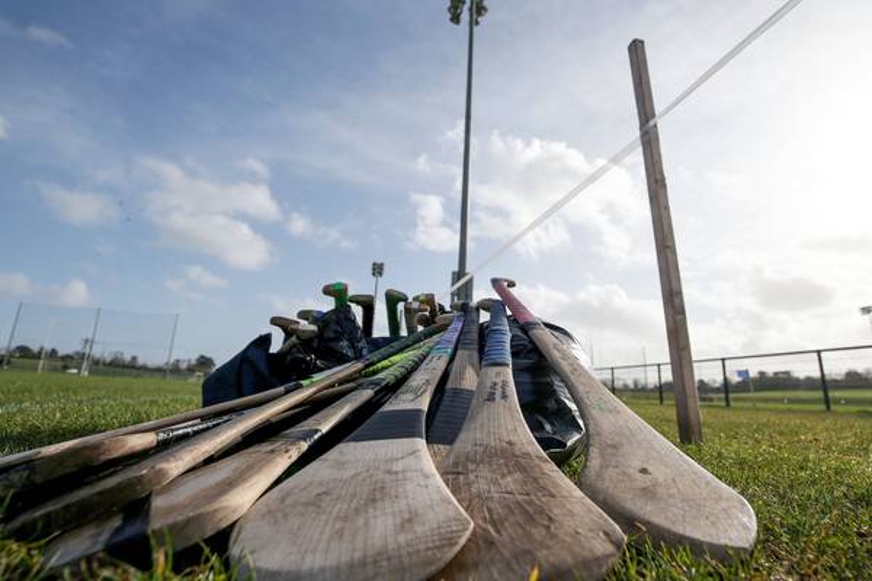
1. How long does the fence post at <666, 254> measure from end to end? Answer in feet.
3.5 feet
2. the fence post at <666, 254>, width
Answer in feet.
0.2 feet
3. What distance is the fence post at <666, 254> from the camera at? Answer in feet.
4.7 feet
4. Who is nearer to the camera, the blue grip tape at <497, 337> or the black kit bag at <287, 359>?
the blue grip tape
